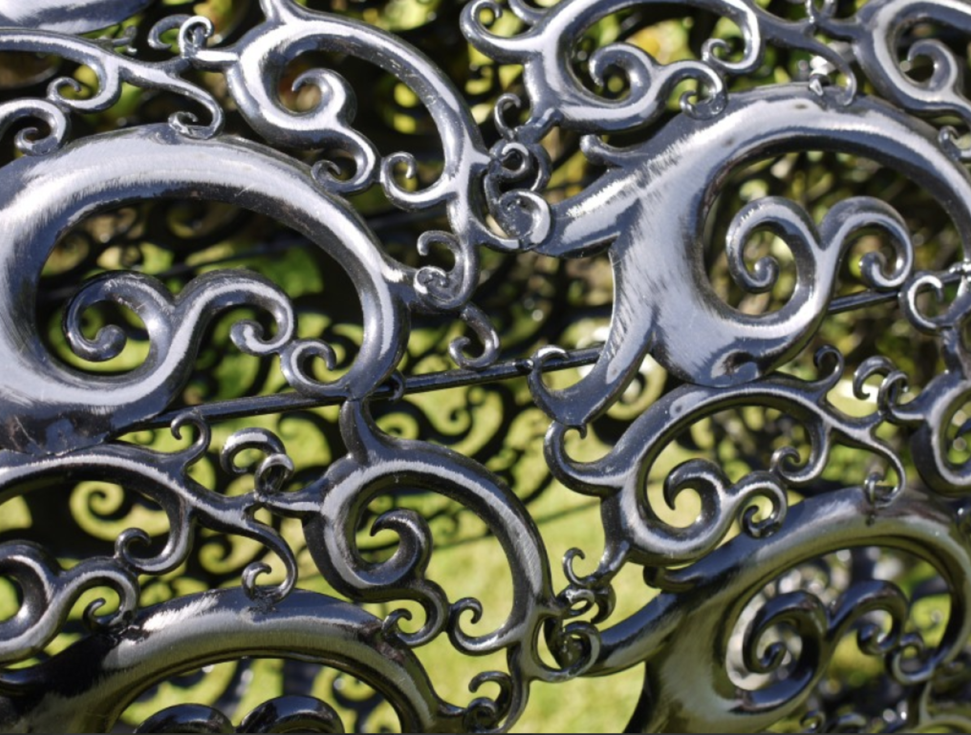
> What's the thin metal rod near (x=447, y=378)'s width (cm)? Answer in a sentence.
A gripper closing on the thin metal rod near (x=447, y=378) needs an opening of about 0.8 cm.
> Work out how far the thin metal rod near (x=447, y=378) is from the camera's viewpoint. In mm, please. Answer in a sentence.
The camera is separated from the thin metal rod near (x=447, y=378) by 1191 mm.
